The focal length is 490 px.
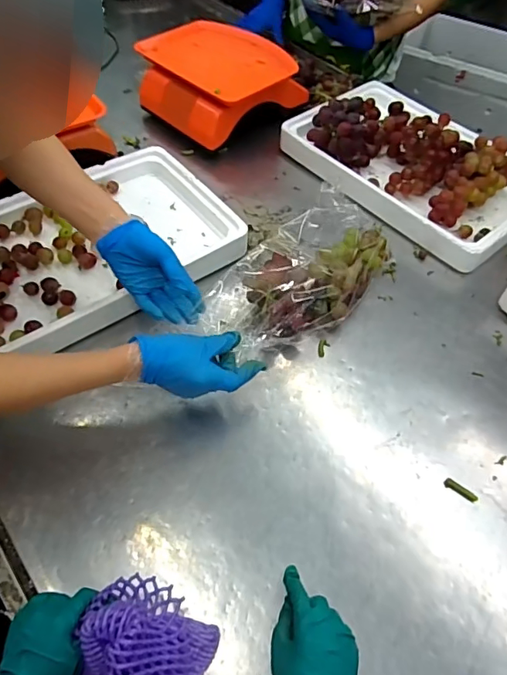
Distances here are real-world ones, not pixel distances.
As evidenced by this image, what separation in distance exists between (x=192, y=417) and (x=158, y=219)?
399 mm

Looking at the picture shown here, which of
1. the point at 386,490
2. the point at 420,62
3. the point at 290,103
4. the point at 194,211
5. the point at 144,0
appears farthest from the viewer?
the point at 420,62

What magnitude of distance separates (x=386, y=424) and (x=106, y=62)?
1218 mm

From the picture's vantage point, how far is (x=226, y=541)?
1.847 ft

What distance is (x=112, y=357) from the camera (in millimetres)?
547

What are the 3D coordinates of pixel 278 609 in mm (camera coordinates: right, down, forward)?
(27, 290, 519)

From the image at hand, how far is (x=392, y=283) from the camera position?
32.98 inches

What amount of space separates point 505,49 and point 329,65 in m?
1.310

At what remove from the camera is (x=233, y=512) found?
0.582m

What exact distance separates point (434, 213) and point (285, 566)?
0.673m

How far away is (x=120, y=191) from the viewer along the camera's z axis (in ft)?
3.047

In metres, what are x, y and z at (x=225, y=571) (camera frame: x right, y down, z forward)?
(-0.032, 0.262, 0.545)

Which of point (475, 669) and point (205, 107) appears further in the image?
point (205, 107)

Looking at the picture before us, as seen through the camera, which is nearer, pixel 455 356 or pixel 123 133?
pixel 455 356

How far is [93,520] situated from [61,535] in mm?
38

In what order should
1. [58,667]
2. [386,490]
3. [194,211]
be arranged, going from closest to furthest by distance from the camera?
[58,667] < [386,490] < [194,211]

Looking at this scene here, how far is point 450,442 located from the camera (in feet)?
2.136

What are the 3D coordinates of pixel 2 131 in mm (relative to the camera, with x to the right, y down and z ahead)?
(-334, -274, 649)

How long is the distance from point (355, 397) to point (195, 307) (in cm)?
25.6

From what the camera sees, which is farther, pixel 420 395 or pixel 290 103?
pixel 290 103

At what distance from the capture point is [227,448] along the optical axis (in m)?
0.629

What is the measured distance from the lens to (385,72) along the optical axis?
4.417 ft

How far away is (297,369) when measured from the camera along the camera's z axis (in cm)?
71.1
